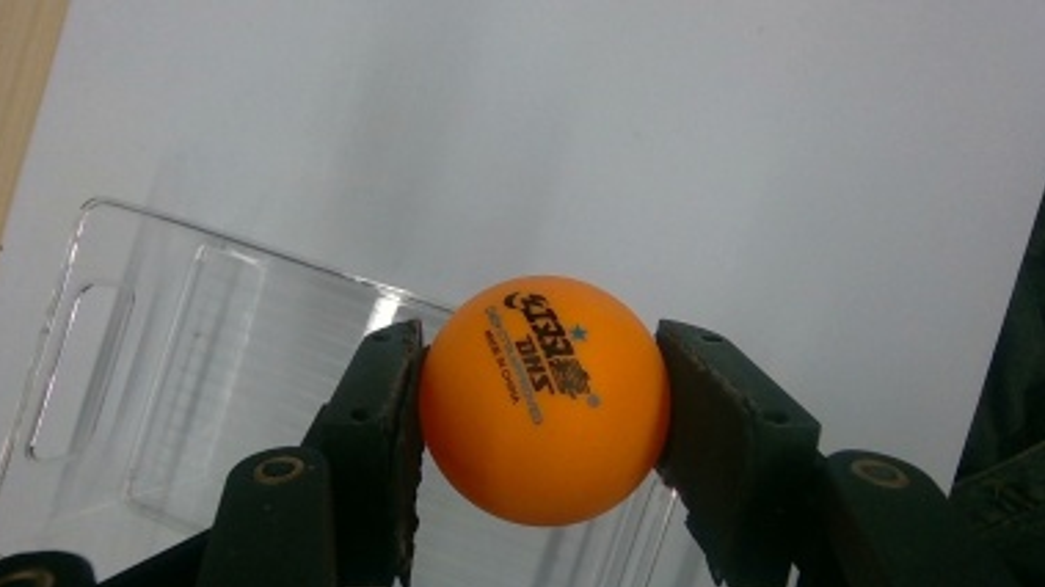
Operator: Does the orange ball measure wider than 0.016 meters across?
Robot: yes
